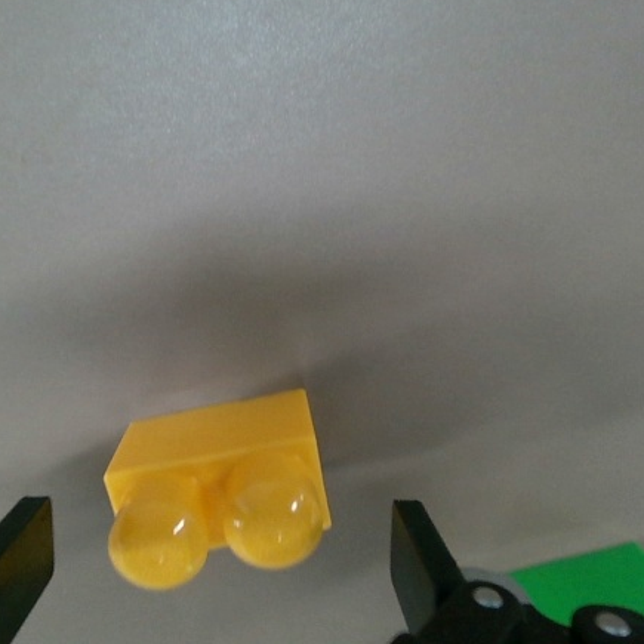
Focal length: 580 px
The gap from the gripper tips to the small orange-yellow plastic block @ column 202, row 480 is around 0.6 inches.
